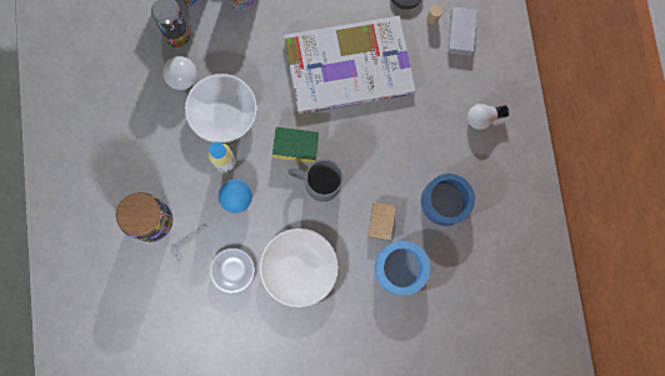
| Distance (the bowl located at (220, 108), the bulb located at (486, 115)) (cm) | 54 |
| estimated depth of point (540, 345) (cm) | 132 |
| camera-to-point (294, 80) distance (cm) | 136 |
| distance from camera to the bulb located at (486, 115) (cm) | 134 |
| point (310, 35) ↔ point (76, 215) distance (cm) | 60 |
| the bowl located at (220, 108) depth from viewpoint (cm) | 136 |
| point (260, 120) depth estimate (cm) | 137 |
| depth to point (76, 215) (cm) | 132 |
